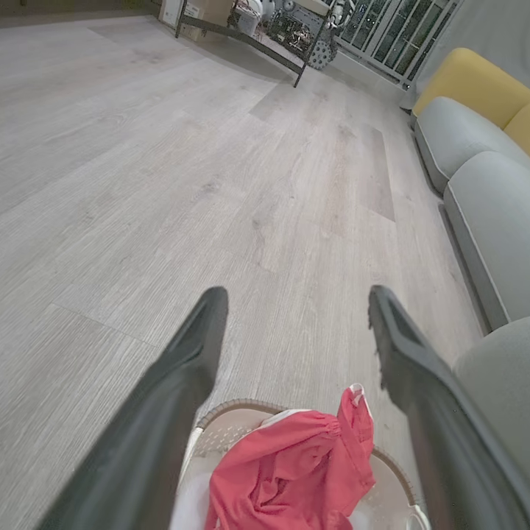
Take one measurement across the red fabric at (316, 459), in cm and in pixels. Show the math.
True size ~ 18.2 cm
Endpoints: (221, 459), (368, 459)
Size in the image = 368 - 221 = 147 px
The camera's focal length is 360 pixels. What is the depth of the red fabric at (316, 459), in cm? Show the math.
Depth = focal length * true size / size in the image = 360 * 18.2 / 147 = 44.6 cm
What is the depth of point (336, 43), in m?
3.235
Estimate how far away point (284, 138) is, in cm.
156.9
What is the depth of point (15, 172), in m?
0.748
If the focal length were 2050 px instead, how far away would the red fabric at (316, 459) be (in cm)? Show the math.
Depth = focal length * true size / size in the image = 2050 * 18.2 / 147 = 253.8 cm
